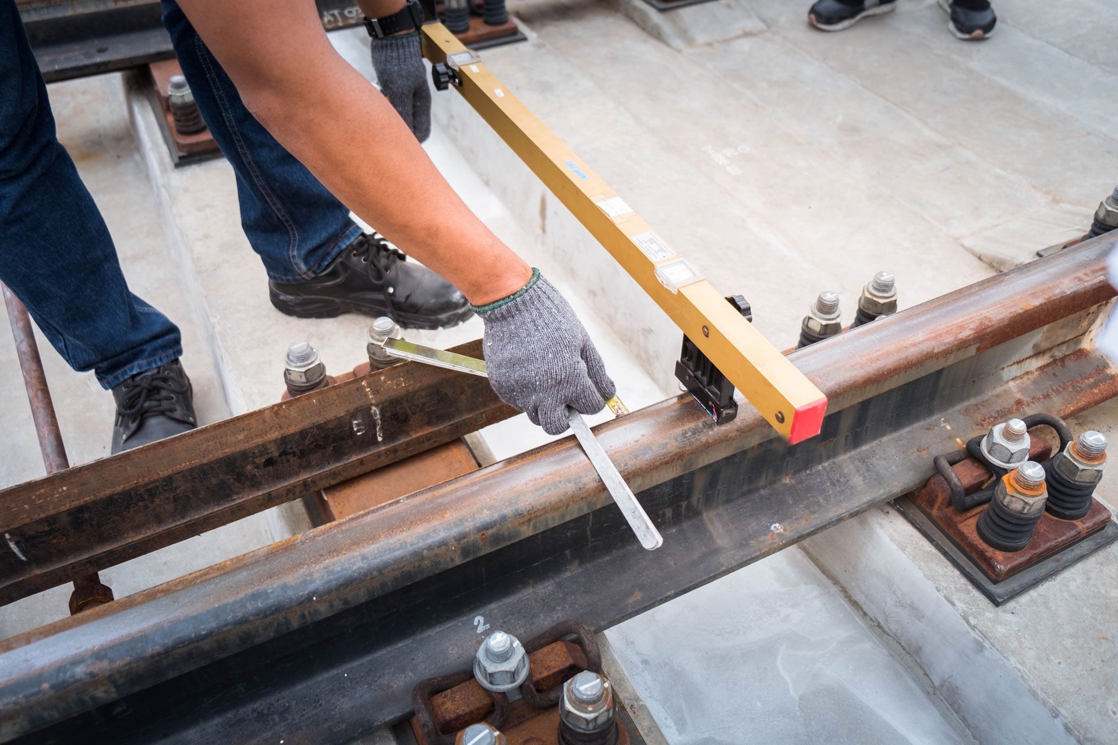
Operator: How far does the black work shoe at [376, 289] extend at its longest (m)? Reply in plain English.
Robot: Maybe 0.28 m.
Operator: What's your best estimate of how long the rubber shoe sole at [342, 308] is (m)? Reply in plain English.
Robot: 0.28 m, roughly.
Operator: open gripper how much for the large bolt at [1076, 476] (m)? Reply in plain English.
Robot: That'd be about 0.05 m.
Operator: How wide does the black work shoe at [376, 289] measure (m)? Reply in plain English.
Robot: It's about 0.11 m across.
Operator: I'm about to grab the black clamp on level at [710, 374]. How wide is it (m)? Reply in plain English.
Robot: The black clamp on level at [710, 374]: about 0.06 m.
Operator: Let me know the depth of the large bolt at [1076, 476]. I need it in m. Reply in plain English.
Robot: I'd estimate 1.04 m.
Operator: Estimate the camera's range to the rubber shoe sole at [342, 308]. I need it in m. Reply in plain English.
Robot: Looks like 1.51 m.
